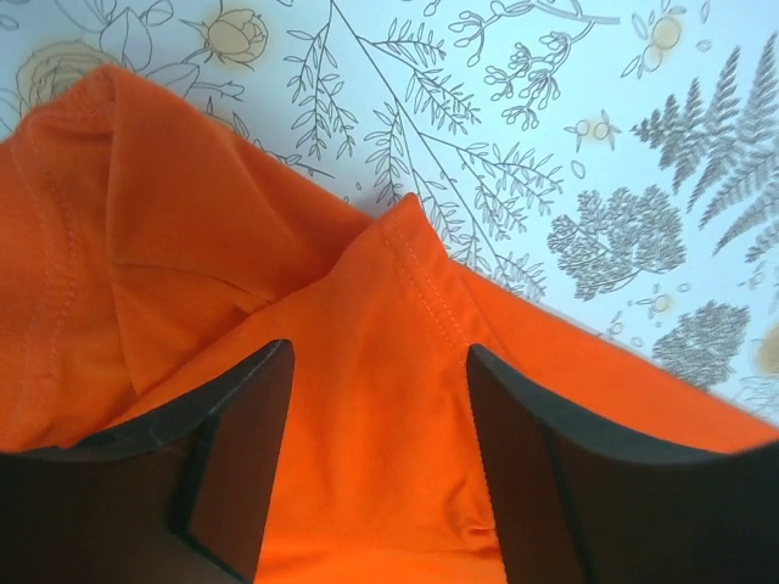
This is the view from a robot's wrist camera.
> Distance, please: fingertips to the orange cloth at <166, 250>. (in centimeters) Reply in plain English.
The straight-line distance between the gripper tips and the orange cloth at <166, 250> is 7.9 centimetres.
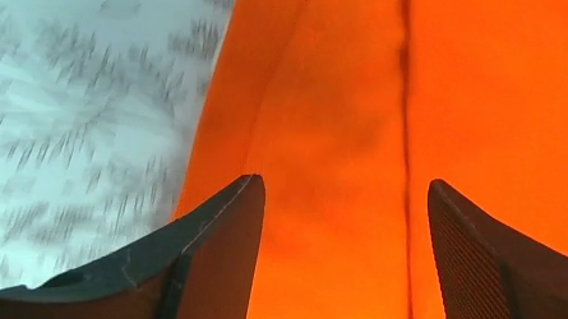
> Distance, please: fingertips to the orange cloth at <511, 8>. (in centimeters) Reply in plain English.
The straight-line distance between the gripper tips and the orange cloth at <511, 8> is 8.9 centimetres.
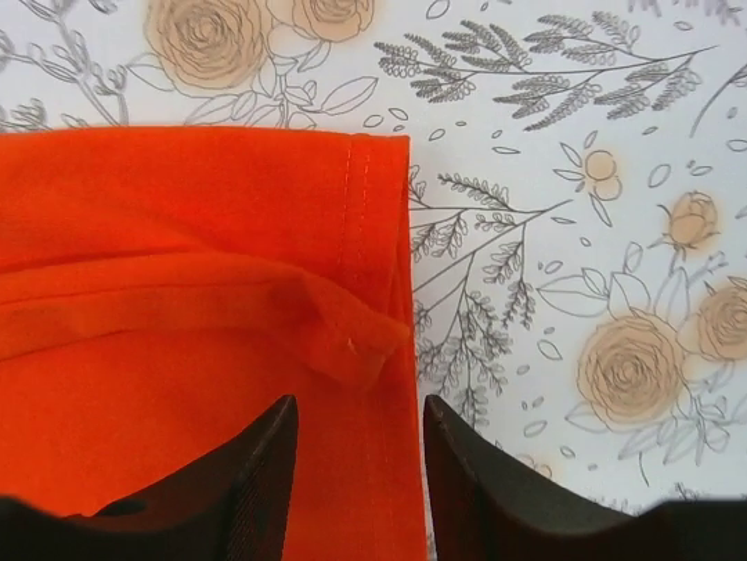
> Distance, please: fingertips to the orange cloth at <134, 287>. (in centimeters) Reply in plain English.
The straight-line distance between the gripper tips and the orange cloth at <134, 287> is 7.3 centimetres.
